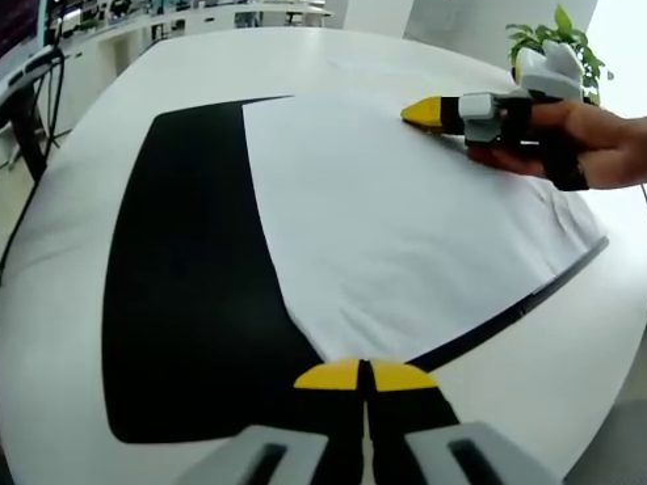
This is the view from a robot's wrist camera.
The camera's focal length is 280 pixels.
distance from camera to the spot at (222, 261)? Report lengths in cm. A rough figure will do. Answer in JSON. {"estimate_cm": 15}
distance from camera to the spot at (377, 130)? Report lengths in cm. A rough figure will do. Answer in JSON. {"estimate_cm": 26}
distance from camera to the spot at (486, 76)? Report lengths in cm. A rough figure will do. Answer in JSON. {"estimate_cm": 69}
distance from camera to the spot at (177, 289)? Report lengths in cm. A rough figure will do. Answer in JSON. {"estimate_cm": 14}
distance from camera to the spot at (566, 223)? Report lengths in cm. A rough figure will do. Answer in JSON. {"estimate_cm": 20}
distance from camera to the spot at (407, 247)? Report lengths in cm. A rough figure will do. Answer in JSON. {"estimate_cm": 17}
So how far is the spot at (486, 76) from the spot at (407, 247)? Report lengths in cm. A rough figure will do. Answer in JSON. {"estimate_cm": 91}
Say the depth of the spot at (499, 134). Report lengths in cm. A rough figure will do. Answer in JSON. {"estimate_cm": 19}
